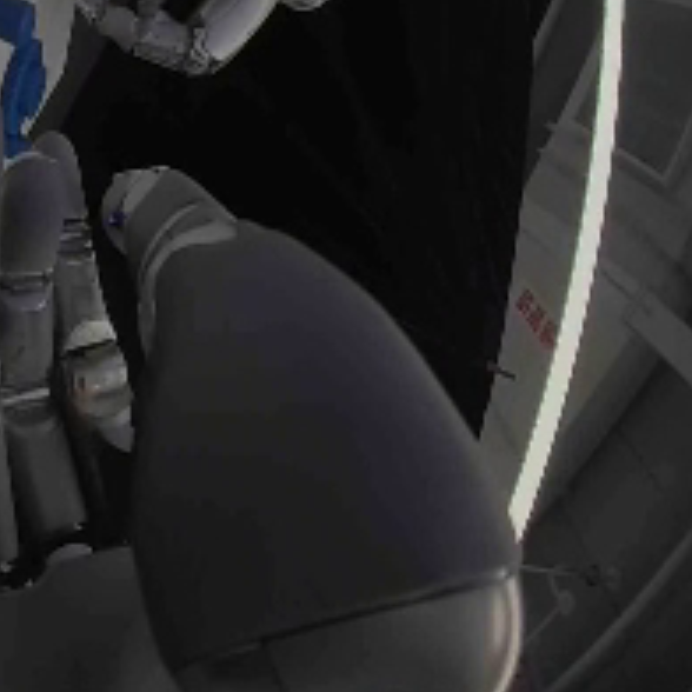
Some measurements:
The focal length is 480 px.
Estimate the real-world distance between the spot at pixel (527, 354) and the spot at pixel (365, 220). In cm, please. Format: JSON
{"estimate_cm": 214}
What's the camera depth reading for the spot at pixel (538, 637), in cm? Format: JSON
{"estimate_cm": 267}
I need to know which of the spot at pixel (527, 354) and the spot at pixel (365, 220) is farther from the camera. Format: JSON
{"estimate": "spot at pixel (527, 354)"}
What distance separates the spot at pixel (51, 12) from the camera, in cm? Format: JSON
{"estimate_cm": 28}
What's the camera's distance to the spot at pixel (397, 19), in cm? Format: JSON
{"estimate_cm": 99}
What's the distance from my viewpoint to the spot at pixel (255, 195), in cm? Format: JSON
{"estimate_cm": 87}
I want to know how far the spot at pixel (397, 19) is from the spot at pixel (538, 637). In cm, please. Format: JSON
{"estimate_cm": 277}
